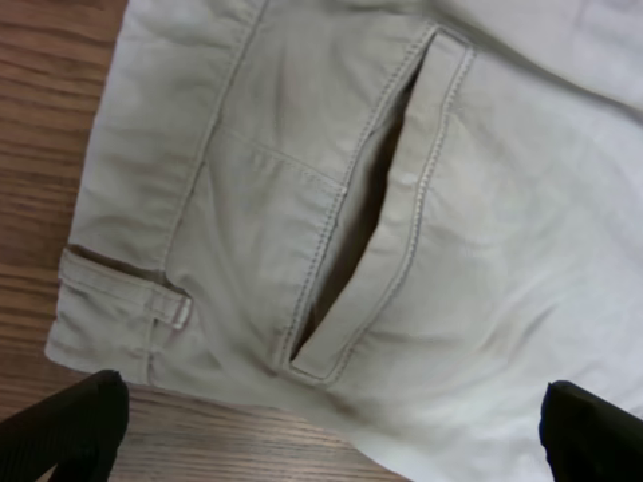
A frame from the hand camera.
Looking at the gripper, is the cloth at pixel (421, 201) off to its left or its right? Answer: Right.
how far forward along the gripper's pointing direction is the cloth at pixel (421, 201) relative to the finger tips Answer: 11.8 centimeters.
